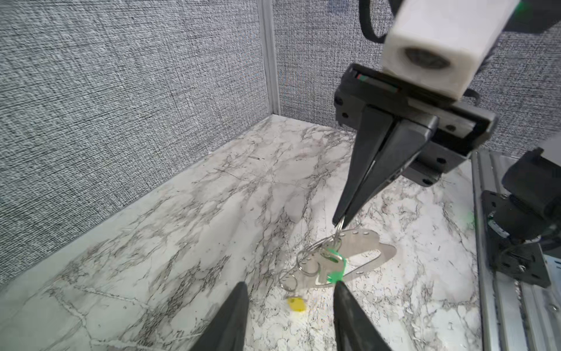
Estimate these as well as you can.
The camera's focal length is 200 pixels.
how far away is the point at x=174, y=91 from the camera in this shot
Approximately 557 mm.
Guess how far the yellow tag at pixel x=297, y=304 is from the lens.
That's 299 mm.
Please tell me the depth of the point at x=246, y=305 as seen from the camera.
The point at x=246, y=305 sits about 93 mm away.
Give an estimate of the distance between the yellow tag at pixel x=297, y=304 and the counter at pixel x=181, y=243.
Roughly 261 mm in a straight line.
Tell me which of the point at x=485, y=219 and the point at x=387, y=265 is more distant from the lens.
It's the point at x=485, y=219.
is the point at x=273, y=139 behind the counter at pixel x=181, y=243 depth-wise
Yes.
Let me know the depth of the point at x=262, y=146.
667 mm, roughly.
